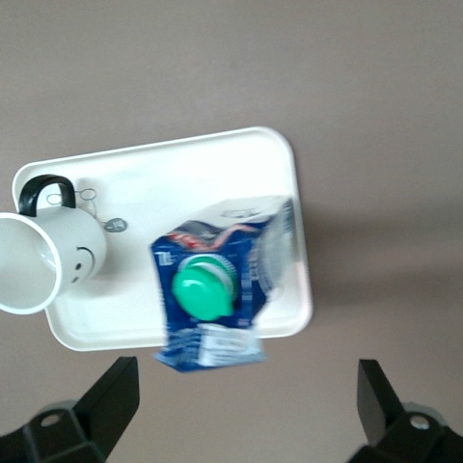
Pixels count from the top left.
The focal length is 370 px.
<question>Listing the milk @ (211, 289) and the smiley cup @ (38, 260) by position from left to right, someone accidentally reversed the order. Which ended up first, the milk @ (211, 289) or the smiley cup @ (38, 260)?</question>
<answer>The milk</answer>
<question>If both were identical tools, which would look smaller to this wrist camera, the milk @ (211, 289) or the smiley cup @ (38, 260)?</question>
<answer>The smiley cup</answer>
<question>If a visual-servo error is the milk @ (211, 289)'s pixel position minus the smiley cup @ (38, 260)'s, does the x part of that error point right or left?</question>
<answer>Right</answer>
